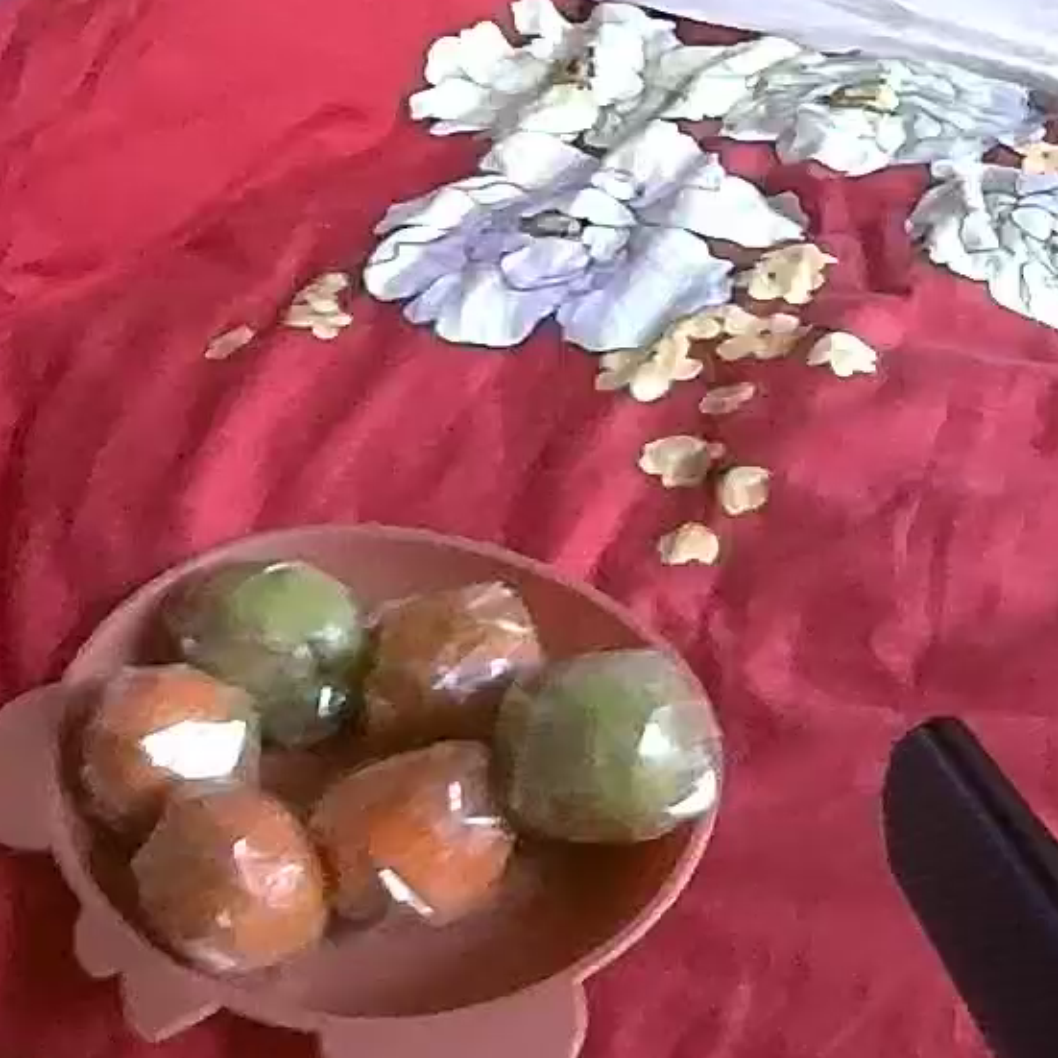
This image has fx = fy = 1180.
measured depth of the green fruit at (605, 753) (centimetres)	20.9
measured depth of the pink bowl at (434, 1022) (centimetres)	19.3
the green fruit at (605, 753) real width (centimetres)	4.2
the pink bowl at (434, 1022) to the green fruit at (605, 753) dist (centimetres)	5.9
